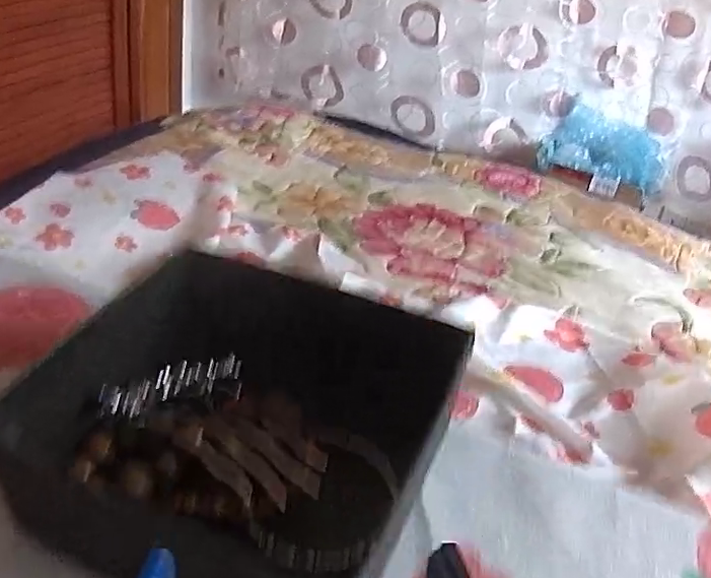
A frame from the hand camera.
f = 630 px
Operator: Find which of the spot at pixel (576, 228) and the spot at pixel (275, 72) lies farther from the camera.
Robot: spot at pixel (275, 72)
Operator: Quick one: depth of the spot at pixel (639, 108)? Use centimeters.
Robot: 177.3
Operator: If you measured from the camera, would the spot at pixel (215, 323) or the spot at pixel (515, 383) be closer?
Robot: spot at pixel (215, 323)
Operator: Work out how far the spot at pixel (633, 142) is from the camera's viewpoint. Use centimeters.
Robot: 176.9
Operator: Estimate the distance between the camera and the spot at pixel (239, 572). Use centimeters.
Robot: 13.8
Operator: How far is the spot at pixel (639, 108) to the spot at pixel (576, 228)? Use centimeters.
Robot: 89.7
Operator: What's the length of the vector from the spot at pixel (515, 383) to the spot at pixel (633, 142)? Use centimeters.
Robot: 138.8
